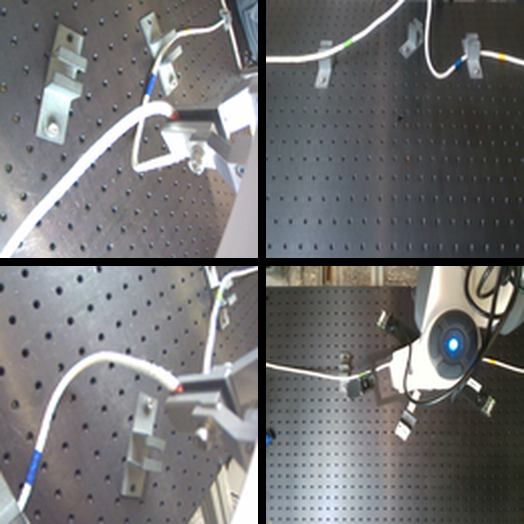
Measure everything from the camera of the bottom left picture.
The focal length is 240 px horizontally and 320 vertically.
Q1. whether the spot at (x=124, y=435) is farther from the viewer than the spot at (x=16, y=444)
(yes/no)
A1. yes

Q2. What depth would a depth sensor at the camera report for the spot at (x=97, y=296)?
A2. 23.4 centimeters

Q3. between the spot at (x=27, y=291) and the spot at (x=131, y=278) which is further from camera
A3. the spot at (x=131, y=278)

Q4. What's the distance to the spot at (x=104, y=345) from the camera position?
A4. 24.0 centimeters

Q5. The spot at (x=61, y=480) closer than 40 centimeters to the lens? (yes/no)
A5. yes

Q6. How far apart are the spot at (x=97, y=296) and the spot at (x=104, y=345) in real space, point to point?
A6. 4.0 centimeters

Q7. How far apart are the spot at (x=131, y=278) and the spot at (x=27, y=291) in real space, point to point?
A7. 11.9 centimeters

